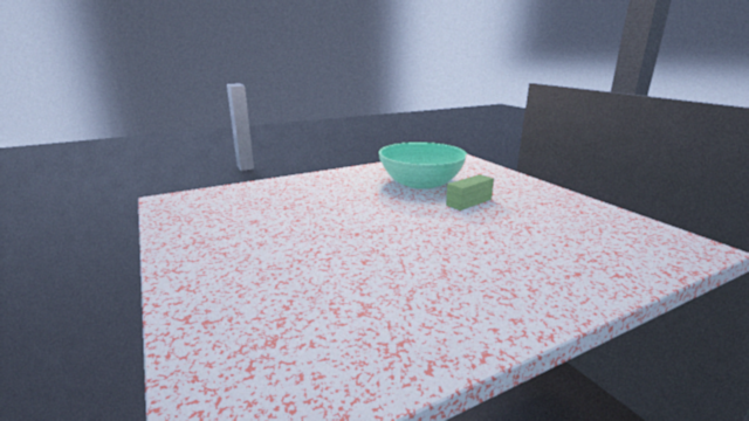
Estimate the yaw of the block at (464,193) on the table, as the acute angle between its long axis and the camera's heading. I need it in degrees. 51 degrees
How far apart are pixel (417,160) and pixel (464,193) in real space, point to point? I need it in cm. 25.4 cm
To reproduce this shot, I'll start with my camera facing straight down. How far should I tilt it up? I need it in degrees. 68 degrees
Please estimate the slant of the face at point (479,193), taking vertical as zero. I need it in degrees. 0 degrees
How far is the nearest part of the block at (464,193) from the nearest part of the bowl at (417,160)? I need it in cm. 3.8 cm
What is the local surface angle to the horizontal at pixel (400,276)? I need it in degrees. 0 degrees
